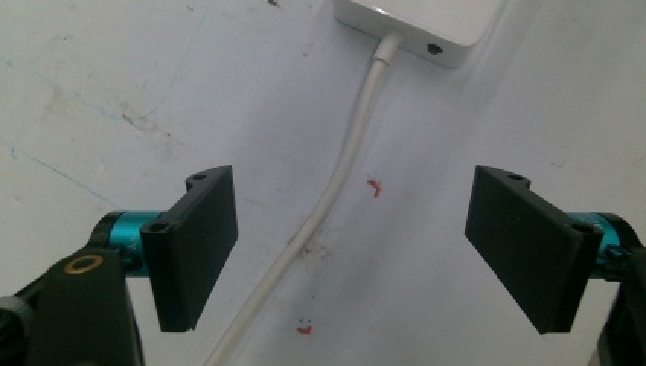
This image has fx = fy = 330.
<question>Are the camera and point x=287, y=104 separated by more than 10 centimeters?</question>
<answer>yes</answer>
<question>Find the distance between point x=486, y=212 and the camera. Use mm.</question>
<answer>105 millimeters, roughly.</answer>
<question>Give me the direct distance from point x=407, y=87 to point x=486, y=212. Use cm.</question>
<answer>Close to 11.3 centimeters.</answer>
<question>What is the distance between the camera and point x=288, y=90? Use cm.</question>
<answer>About 20.8 centimeters.</answer>
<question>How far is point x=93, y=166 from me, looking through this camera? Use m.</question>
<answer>0.227 meters from the camera.</answer>
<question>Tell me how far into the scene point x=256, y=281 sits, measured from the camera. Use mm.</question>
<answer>Somewhere near 206 millimeters.</answer>
